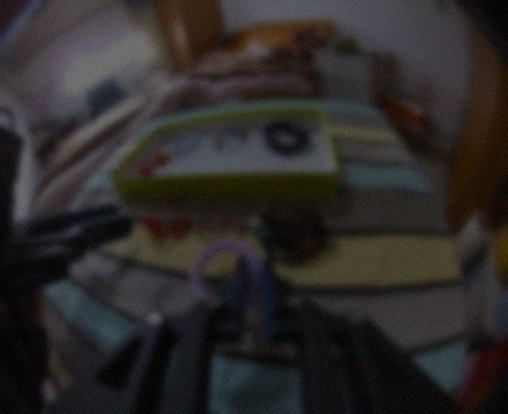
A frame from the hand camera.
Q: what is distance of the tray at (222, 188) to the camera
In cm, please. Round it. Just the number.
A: 19
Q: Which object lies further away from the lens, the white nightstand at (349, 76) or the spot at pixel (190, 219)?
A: white nightstand at (349, 76)
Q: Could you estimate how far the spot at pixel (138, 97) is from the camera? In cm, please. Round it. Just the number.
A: 121
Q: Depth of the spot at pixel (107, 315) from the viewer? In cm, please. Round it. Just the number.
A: 13
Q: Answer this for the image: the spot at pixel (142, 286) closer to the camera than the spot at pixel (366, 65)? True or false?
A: true
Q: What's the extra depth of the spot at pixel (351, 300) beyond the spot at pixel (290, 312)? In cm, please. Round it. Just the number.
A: 5
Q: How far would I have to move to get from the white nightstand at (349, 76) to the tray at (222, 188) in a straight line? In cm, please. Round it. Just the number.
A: 112
